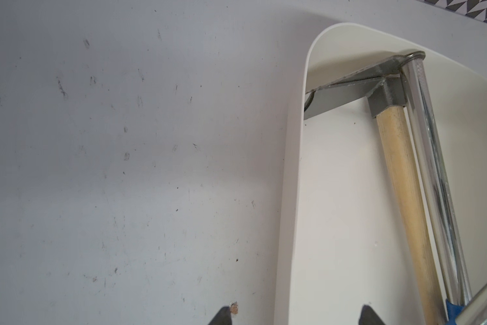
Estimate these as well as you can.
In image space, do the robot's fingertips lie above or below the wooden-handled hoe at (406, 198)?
below

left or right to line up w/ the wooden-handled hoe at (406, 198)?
right

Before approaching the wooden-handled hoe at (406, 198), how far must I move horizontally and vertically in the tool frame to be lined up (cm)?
right 14.9 / down 4.1

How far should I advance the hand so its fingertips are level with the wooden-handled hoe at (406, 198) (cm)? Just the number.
15.1

